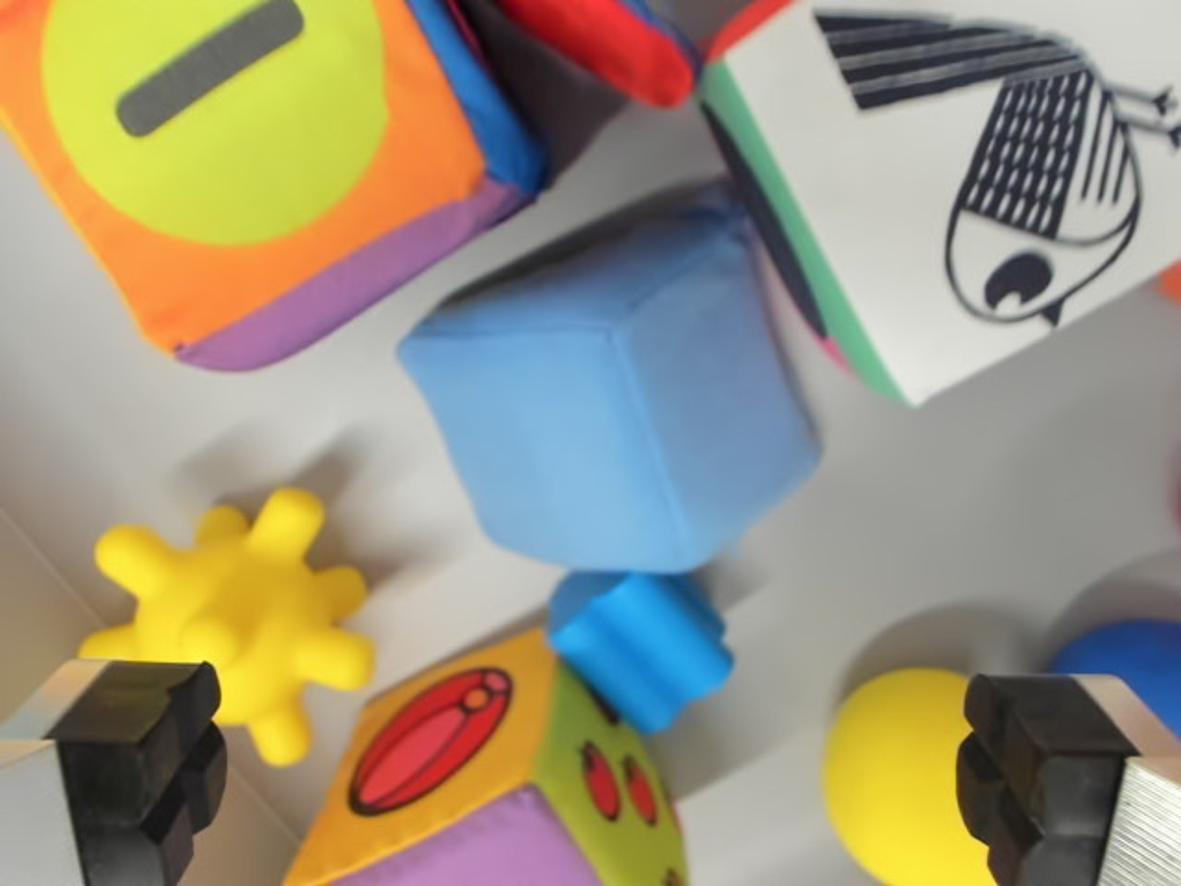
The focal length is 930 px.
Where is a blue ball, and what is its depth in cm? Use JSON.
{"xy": [1130, 661], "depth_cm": 25.2}
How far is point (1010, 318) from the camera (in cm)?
17.9
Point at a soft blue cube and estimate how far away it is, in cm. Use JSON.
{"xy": [609, 397], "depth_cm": 21.4}
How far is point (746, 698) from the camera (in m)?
0.294
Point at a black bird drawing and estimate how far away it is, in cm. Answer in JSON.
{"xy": [977, 167], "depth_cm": 17.1}
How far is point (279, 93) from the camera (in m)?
0.171
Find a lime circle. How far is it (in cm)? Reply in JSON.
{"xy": [240, 148], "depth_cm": 17.4}
